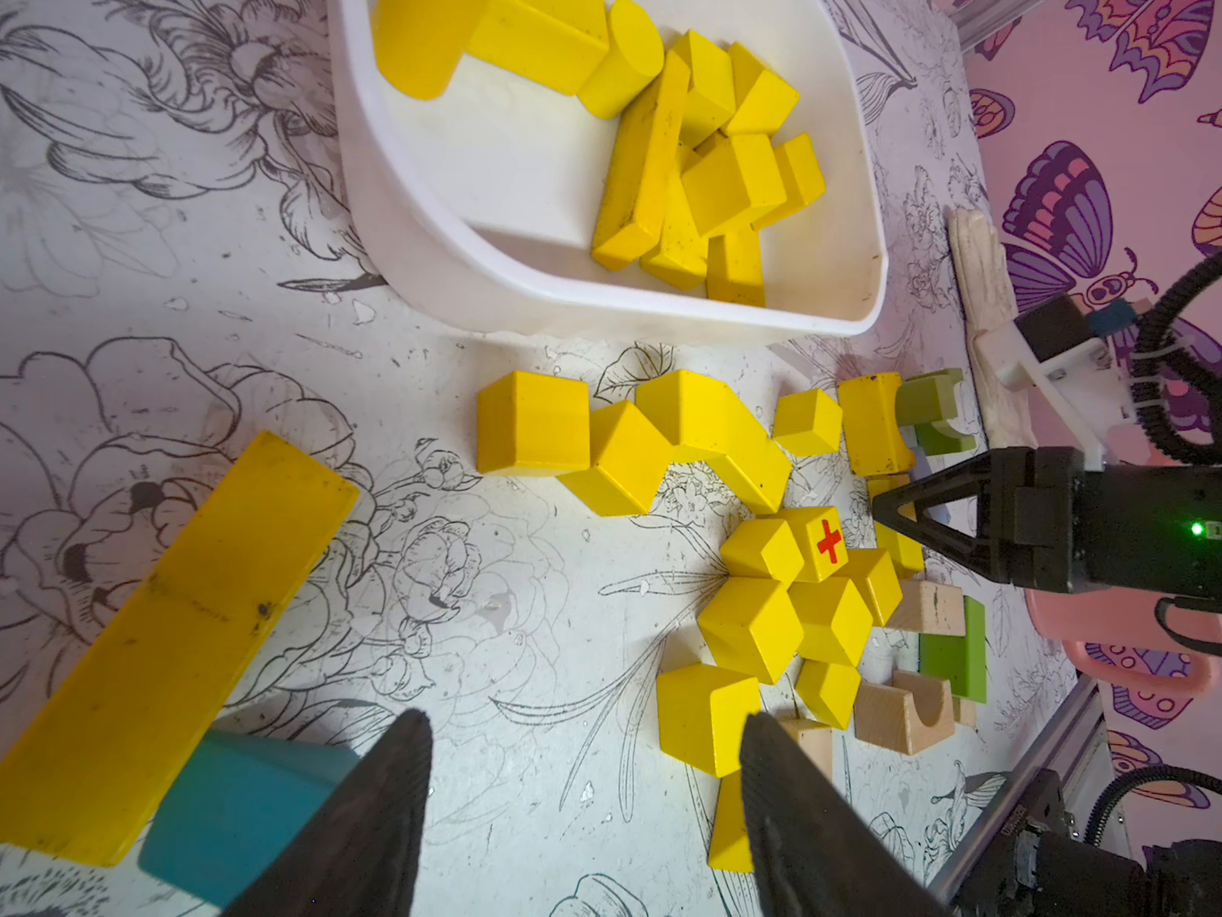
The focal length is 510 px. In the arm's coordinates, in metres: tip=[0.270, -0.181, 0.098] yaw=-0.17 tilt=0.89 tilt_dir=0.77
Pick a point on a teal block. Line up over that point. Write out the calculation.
Teal block: pixel (239, 801)
Going straight down, the gripper lands at: (428, 668)
Offset right in the image ≈ -0.049 m
Offset up in the image ≈ -0.022 m
Image right, in the arm's axes = (cos(yaw), sin(yaw)) = (cos(-0.17), sin(-0.17)) = (0.986, -0.169)
Image up, in the arm's axes = (-sin(yaw), cos(yaw)) = (0.169, 0.986)
Move = offset right × image right + offset up × image up = -0.049 × (0.986, -0.169) + (-0.022) × (0.169, 0.986) = (-0.052, -0.013) m
Goal = tip + move = (0.270, -0.181) + (-0.052, -0.013) = (0.218, -0.194) m
Length of the move = √((-0.052)² + (-0.013)²) = 0.054 m
Lined up to begin with (within 0.02 m)? 0.054 ≥ 0.02, so no
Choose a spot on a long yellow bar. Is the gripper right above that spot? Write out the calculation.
Long yellow bar: pixel (160, 634)
Going straight down, the gripper lands at: (428, 668)
Offset right in the image ≈ -0.069 m
Offset up in the image ≈ 0.016 m
Image right, in the arm's axes = (cos(yaw), sin(yaw)) = (cos(-0.17), sin(-0.17)) = (0.986, -0.169)
Image up, in the arm's axes = (-sin(yaw), cos(yaw)) = (0.169, 0.986)
Move = offset right × image right + offset up × image up = -0.069 × (0.986, -0.169) + 0.016 × (0.169, 0.986) = (-0.065, 0.027) m
Goal = tip + move = (0.270, -0.181) + (-0.065, 0.027) = (0.205, -0.154) m
Length of the move = √((-0.065)² + 0.027²) = 0.070 m
Lined up (within 0.02 m)? 0.070 ≥ 0.02, so no
